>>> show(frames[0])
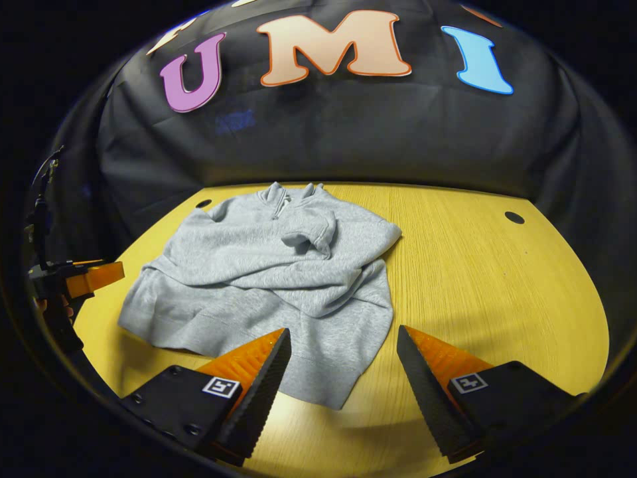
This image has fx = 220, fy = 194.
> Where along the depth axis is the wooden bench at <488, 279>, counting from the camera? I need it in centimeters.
~24.3cm
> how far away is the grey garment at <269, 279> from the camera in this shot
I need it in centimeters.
~26.4cm
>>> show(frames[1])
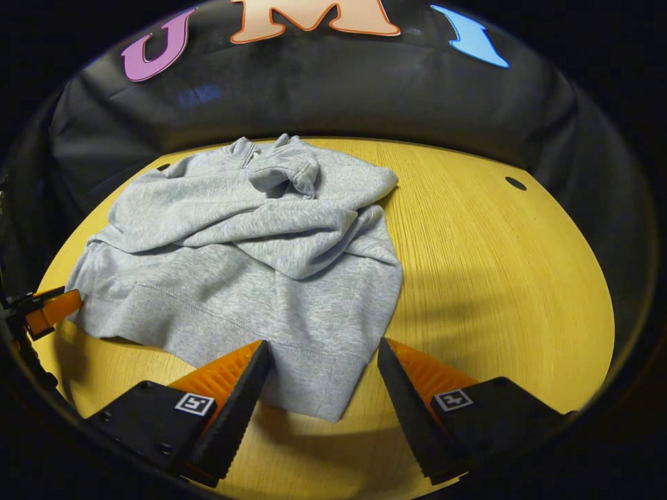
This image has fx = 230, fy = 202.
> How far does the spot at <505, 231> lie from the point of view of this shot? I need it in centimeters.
~24.4cm
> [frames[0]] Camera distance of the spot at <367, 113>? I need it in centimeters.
~44.0cm
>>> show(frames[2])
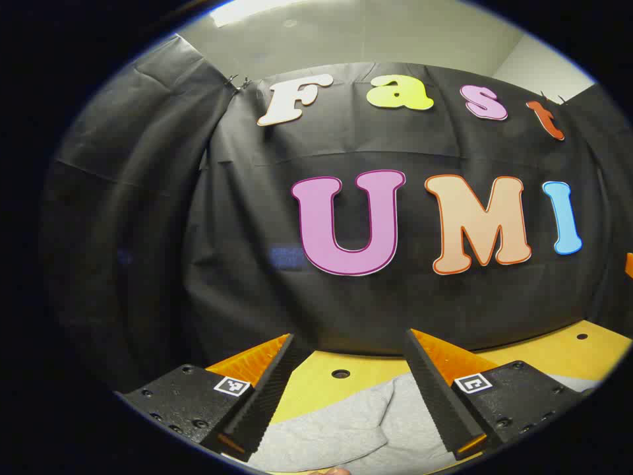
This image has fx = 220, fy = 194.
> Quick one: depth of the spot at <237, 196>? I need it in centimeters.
~67.7cm
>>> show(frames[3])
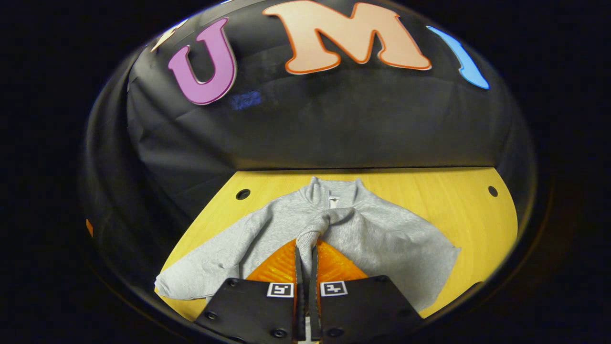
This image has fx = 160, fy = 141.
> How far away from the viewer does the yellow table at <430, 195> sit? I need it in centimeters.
~32.0cm
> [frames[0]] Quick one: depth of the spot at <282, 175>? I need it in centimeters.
~61.6cm
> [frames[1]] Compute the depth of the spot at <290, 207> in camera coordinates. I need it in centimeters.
~18.8cm
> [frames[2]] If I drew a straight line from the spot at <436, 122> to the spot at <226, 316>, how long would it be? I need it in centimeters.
~106.2cm
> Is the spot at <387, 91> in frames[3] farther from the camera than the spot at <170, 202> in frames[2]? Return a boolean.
False
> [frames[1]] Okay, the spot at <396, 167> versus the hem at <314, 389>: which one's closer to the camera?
The hem at <314, 389>
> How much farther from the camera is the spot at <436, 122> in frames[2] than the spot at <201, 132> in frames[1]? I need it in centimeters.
9.7cm
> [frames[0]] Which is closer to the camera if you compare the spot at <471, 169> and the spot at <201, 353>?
The spot at <201, 353>
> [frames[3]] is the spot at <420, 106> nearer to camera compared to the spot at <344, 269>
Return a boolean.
False
